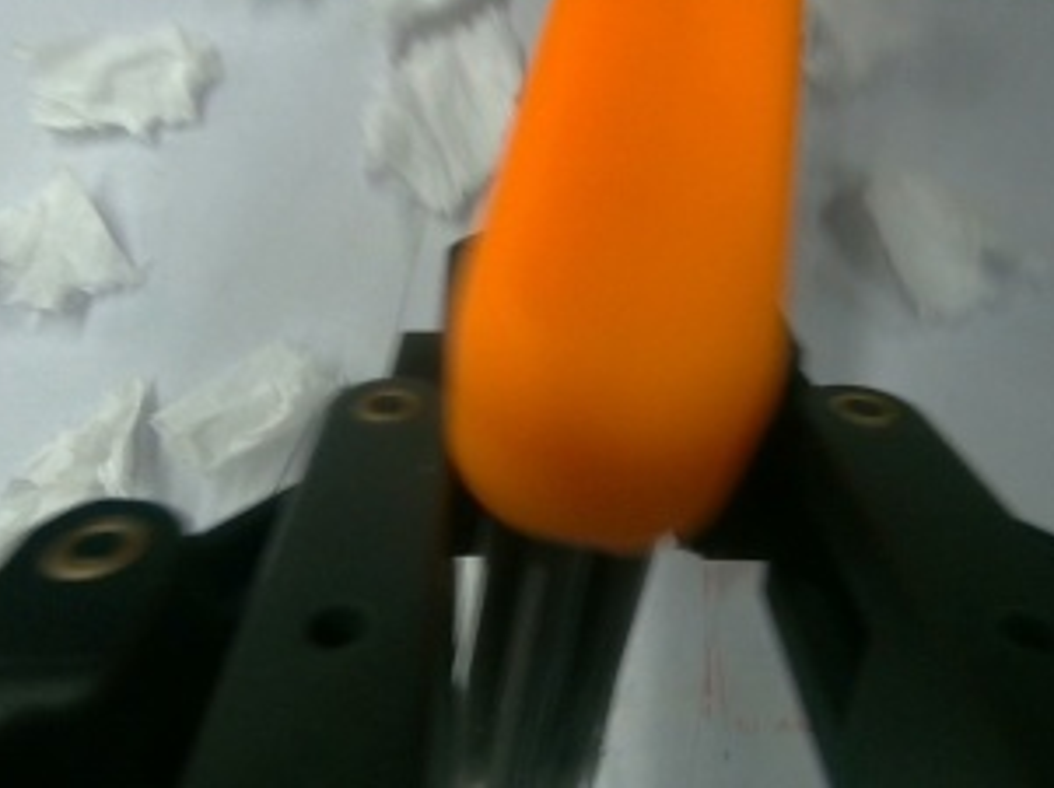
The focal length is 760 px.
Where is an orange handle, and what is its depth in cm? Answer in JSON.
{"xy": [618, 337], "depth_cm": 7.4}
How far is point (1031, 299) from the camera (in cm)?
17.8
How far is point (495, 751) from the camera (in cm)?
9.5
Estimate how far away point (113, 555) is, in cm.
6.4
